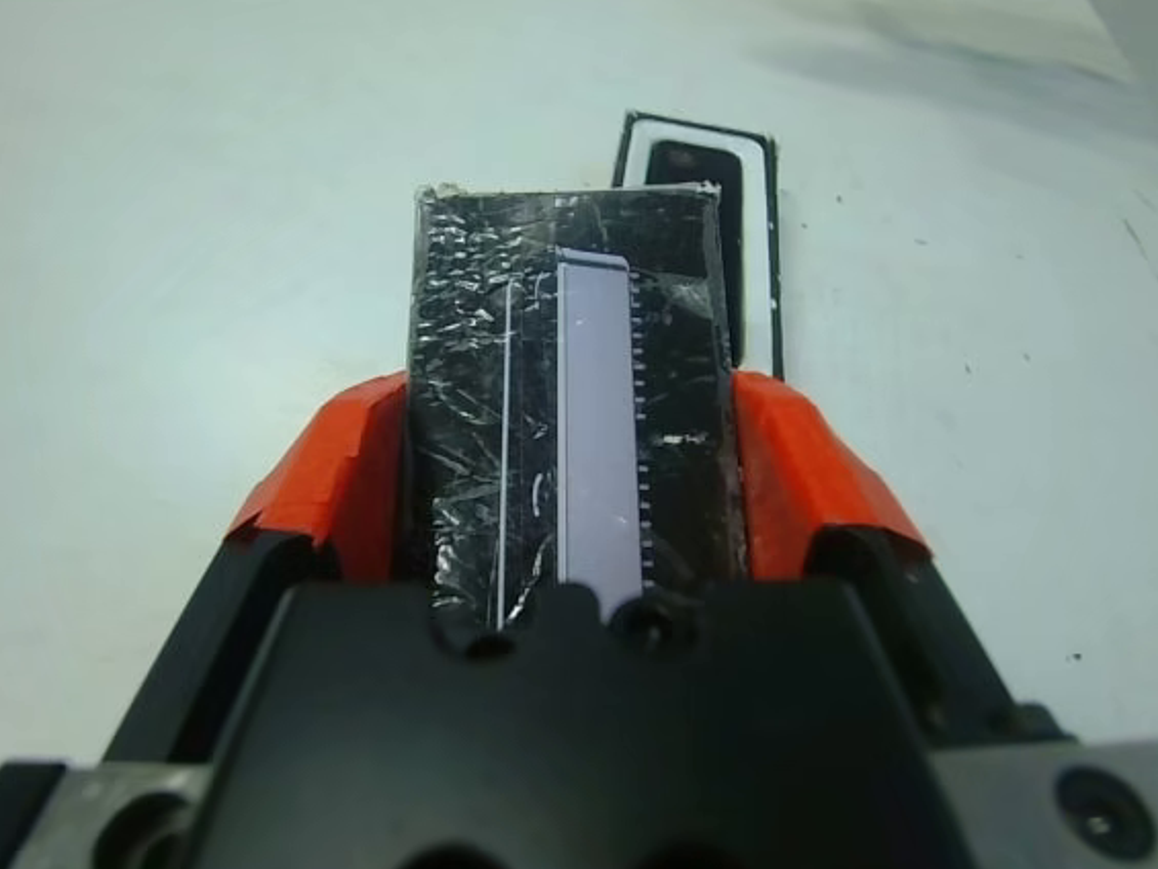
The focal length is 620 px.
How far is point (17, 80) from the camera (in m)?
0.21
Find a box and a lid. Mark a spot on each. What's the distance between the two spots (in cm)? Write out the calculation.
Box: at (767, 238), depth ~ 16.9 cm
Lid: at (564, 402), depth ~ 10.9 cm
Offset in the image plane ~ 7.4 cm
Depth offset = 16.9 - 10.9 = 6.0 cm
Total distance = sqrt(offset in the image plane**2 + depth offset**2) = sqrt(7.4**2 + 6.0**2) = 9.5 cm
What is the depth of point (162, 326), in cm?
16.1
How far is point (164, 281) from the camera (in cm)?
16.9
